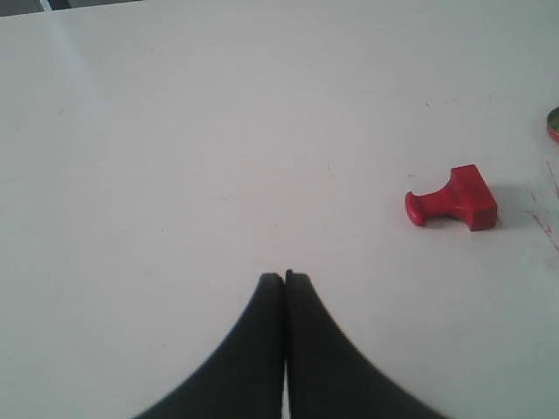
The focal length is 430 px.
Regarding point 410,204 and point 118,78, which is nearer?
point 410,204

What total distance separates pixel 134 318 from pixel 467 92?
34.2 cm

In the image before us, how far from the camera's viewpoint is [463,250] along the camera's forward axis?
0.27 m

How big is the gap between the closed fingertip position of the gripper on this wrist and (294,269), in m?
0.16

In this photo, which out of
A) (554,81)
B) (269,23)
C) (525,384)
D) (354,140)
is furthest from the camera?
(269,23)

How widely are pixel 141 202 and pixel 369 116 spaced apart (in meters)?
0.21

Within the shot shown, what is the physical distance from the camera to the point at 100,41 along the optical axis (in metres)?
0.58

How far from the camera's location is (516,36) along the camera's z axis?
1.556ft

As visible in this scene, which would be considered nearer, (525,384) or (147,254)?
(525,384)

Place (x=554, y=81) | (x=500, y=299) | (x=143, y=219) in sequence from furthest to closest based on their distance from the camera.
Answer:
(x=554, y=81) > (x=143, y=219) > (x=500, y=299)

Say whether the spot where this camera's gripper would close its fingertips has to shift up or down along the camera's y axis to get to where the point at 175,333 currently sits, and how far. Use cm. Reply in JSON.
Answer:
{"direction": "down", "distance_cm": 5.1}

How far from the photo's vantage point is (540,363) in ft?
0.71

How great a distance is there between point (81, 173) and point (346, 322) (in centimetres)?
25.7

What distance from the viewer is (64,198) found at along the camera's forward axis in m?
0.35

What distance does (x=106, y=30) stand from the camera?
61.0 centimetres

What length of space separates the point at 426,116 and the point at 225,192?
0.19m

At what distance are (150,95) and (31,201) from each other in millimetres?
168

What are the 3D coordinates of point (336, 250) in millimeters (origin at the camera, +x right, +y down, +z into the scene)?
(39, 40, 282)

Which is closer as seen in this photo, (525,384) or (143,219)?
(525,384)

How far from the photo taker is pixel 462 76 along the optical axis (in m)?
0.42

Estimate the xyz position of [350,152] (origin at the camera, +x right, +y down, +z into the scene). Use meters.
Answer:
(0.060, -0.031, 0.356)

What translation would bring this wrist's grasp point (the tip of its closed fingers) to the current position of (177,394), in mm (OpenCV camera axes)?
(-17, -1, -55)

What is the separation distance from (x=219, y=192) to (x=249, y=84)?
16.8 cm

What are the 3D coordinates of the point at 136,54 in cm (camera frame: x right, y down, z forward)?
(-17.6, -16.9, 54.0)

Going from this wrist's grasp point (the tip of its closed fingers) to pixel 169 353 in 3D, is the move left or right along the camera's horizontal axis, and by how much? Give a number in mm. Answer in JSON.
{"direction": "left", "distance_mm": 62}

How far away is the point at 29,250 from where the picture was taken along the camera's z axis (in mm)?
309

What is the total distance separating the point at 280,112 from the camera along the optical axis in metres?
0.41
